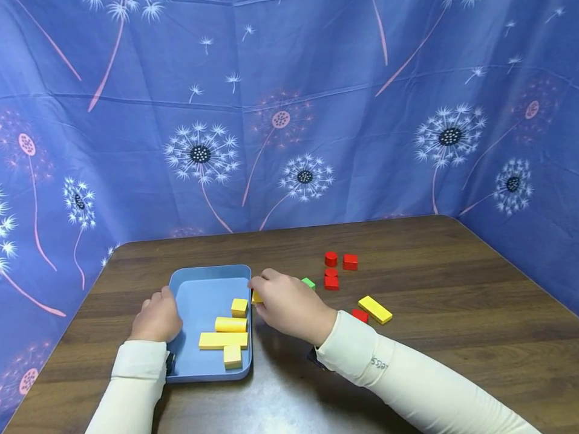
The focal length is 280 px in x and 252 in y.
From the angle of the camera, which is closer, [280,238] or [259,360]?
[259,360]

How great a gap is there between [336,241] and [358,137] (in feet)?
1.02

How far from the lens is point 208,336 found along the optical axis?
1.690 feet

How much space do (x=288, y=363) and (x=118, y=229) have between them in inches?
24.24

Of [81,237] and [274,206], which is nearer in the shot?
[81,237]

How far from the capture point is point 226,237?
83.6 cm

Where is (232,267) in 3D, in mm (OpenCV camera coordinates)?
(-132, 131, 640)

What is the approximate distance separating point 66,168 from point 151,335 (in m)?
0.46

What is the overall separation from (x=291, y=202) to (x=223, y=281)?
0.32 metres

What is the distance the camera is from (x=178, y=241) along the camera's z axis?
0.82m

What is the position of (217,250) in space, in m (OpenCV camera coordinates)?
(-0.206, 0.106, 0.778)

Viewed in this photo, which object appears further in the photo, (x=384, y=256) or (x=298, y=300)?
(x=384, y=256)

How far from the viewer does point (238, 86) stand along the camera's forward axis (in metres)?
0.58

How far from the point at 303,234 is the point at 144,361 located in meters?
0.55

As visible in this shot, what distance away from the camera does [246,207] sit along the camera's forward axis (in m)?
0.79

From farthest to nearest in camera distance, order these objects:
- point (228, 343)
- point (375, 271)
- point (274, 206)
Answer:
point (274, 206), point (375, 271), point (228, 343)

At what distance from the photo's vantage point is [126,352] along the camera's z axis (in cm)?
40.1

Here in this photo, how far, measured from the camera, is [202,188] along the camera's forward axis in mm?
722

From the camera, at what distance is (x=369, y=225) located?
87.7 centimetres

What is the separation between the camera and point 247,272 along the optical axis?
64.3cm

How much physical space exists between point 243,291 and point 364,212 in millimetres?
464

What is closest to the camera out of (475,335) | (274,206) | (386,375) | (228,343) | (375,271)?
(386,375)

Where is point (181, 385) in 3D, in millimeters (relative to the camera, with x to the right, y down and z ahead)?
(-185, 320, 461)
